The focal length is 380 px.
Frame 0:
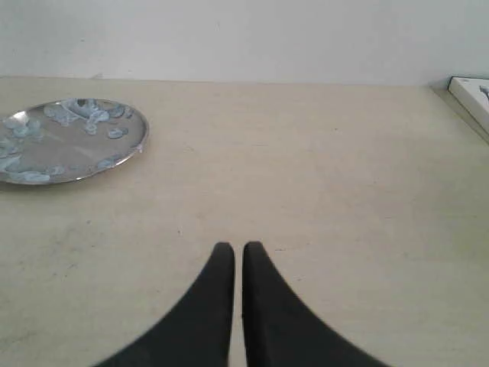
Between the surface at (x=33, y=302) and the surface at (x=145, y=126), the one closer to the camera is the surface at (x=33, y=302).
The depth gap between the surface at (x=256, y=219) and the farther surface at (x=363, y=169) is 7.8cm.
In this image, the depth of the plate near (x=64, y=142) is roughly 48.0cm.
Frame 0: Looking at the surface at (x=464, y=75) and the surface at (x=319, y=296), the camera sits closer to the surface at (x=319, y=296).
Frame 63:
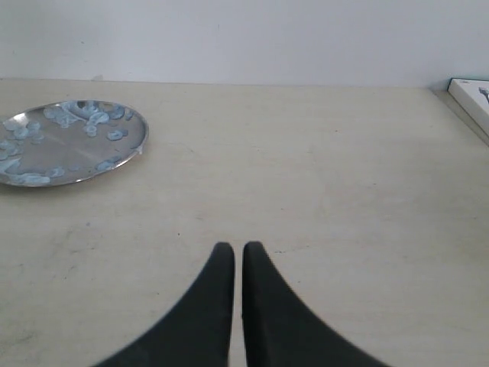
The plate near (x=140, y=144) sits 46.7cm from the camera.
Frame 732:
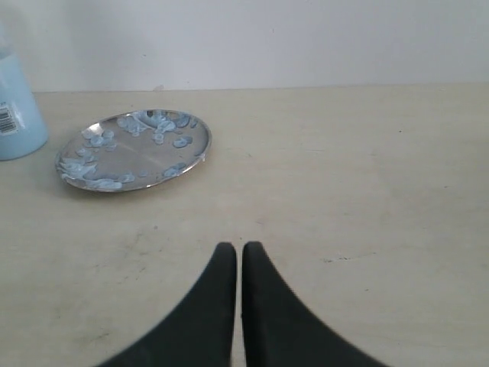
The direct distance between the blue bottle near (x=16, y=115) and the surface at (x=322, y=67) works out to 46.1cm.
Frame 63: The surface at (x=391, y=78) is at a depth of 66.7cm.
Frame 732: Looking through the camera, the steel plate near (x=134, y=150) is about 51.3cm away.
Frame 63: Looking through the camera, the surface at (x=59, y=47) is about 61.9cm away.
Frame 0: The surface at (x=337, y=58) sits 64.4cm from the camera.
